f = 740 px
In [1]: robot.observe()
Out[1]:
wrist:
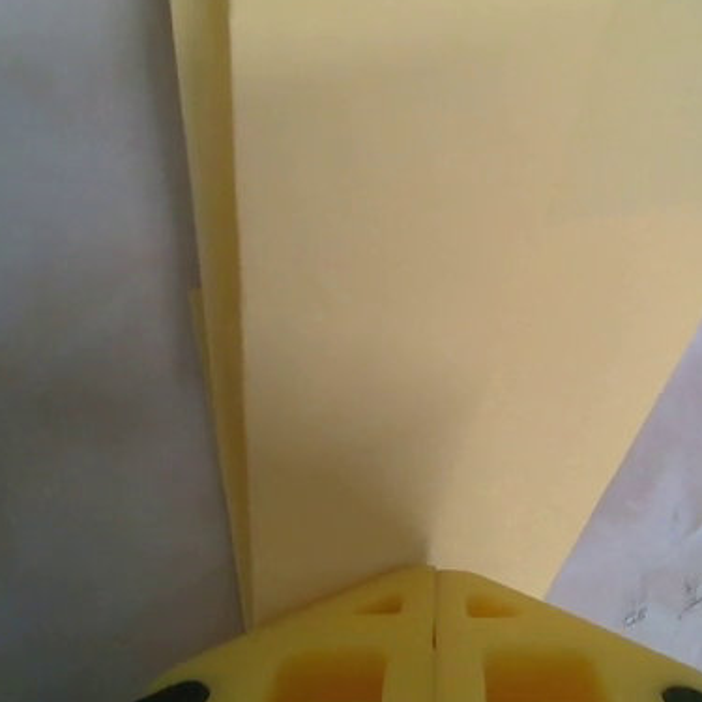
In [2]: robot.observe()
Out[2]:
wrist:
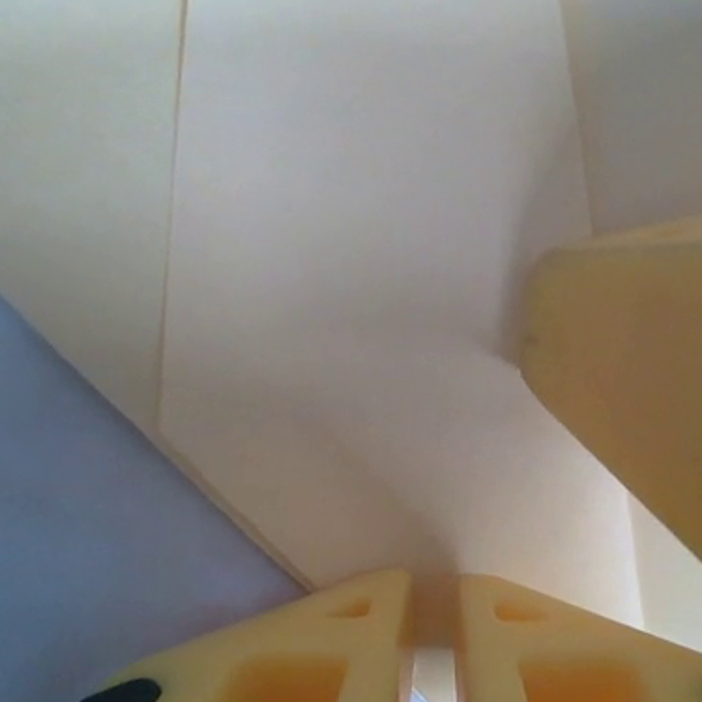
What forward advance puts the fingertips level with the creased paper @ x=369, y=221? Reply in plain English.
About 1.0 centimeters along the axis.
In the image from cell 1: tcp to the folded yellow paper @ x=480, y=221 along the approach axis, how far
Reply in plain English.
Roughly 1.6 centimeters ahead of the tips.
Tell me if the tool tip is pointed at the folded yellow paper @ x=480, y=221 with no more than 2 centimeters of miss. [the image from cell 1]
No
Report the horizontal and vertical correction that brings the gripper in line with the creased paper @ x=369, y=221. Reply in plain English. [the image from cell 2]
Shift it 0.8 centimeters to the left and 4.8 centimeters up.
